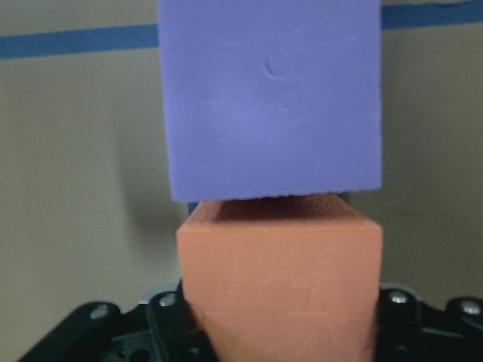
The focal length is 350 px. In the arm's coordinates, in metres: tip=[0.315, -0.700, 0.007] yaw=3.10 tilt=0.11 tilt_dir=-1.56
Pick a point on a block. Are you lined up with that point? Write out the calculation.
Block: pixel (281, 271)
Where the gripper would land: (273, 265)
Gap right in the image: about 0.000 m
Gap up in the image: about 0.018 m
Image right, in the arm's axes = (cos(yaw), sin(yaw)) = (cos(3.10), sin(3.10)) = (-0.999, 0.042)
Image up, in the arm's axes = (-sin(yaw), cos(yaw)) = (-0.042, -0.999)
Move = gap right * image right + gap up * image up = 0.000 * (-0.999, 0.042) + 0.018 * (-0.042, -0.999) = (-0.001, -0.018) m
Target = tip + move = (0.315, -0.700) + (-0.001, -0.018) = (0.314, -0.718) m
Length of the move = sqrt((-0.001)^2 + (-0.018)^2) = 0.018 m
Lined up (within 0.02 m)? 0.018 < 0.02, so yes
